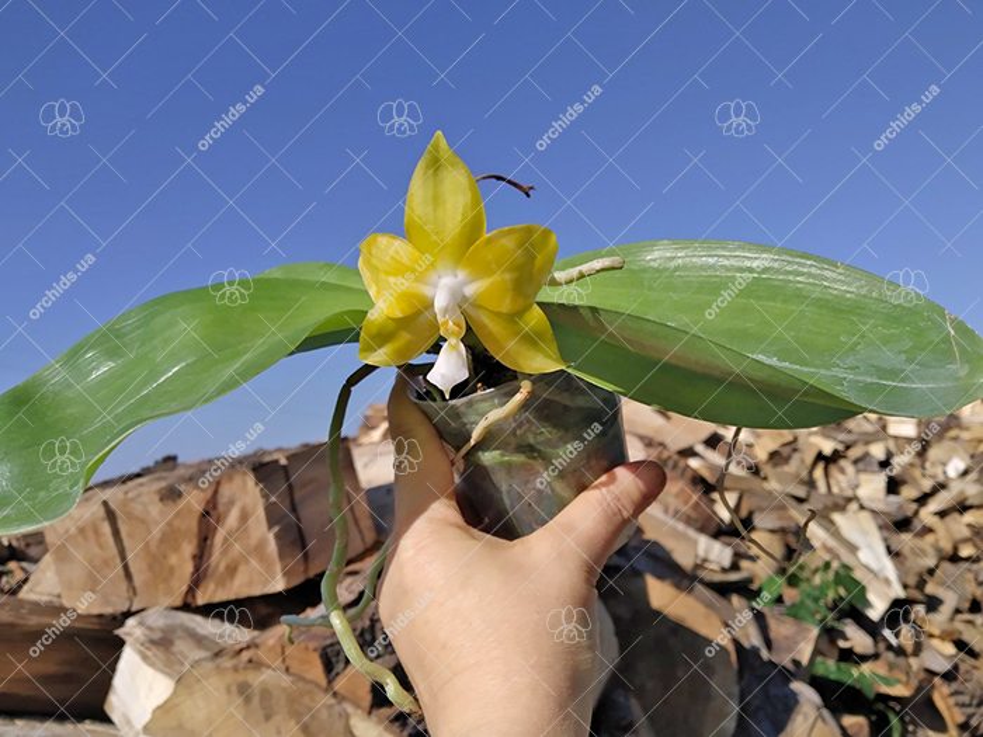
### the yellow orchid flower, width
2.6 inches

